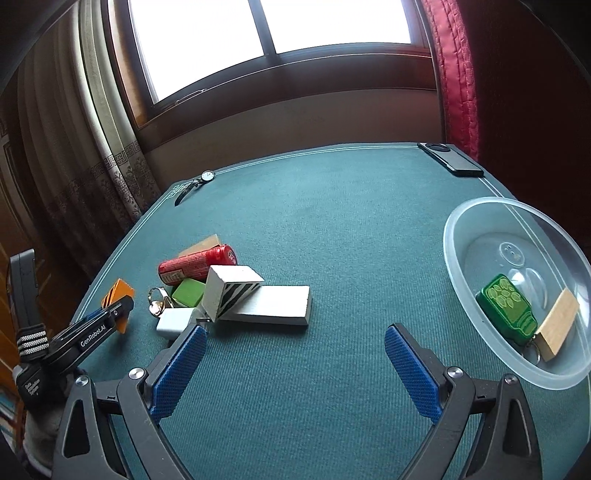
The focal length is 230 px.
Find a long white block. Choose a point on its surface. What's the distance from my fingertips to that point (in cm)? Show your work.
Where the fingertips would meet: at (299, 322), depth ≈ 12.9 cm
Long white block: at (273, 302), depth ≈ 18.3 cm
Ahead = object depth − fingertip depth = 18.3 − 12.9 = 5.4 cm
Right of the fingertips ≈ -2.0 cm
Down from the fingertips ≈ -0.2 cm
Total distance = √(ahead² + right² + down²) = √(5.4² + (-2.0)² + (-0.2)²) = 5.8 cm
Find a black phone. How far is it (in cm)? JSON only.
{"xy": [450, 158], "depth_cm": 33.0}
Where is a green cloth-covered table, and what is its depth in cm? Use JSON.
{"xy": [332, 206], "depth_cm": 28.7}
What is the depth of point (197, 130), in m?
0.61
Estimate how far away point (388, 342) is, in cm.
10.5
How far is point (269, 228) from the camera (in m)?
0.28
